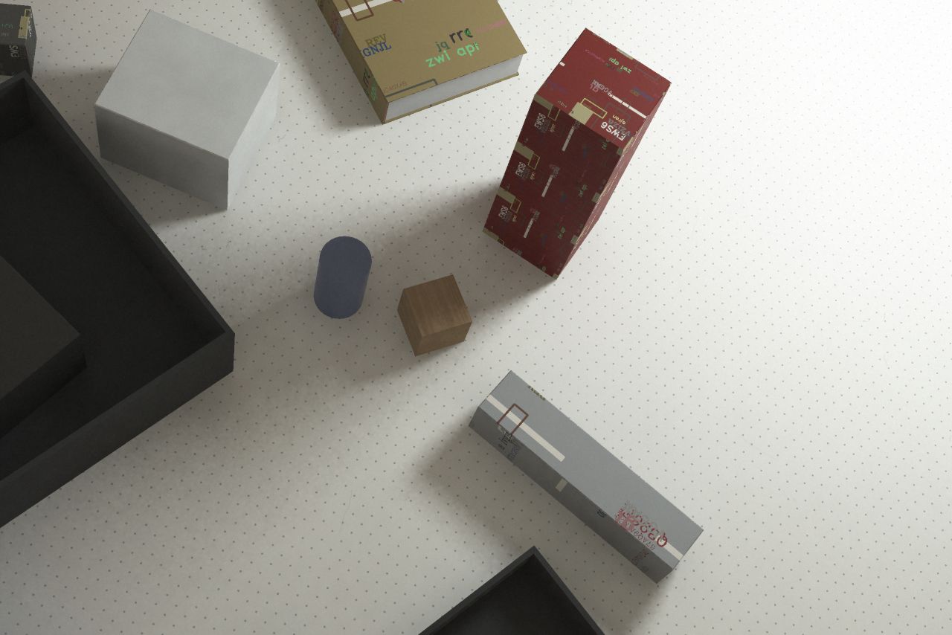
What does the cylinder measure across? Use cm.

3.7 cm

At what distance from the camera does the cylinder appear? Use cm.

108.5 cm

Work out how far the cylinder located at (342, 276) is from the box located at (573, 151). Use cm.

19.4 cm

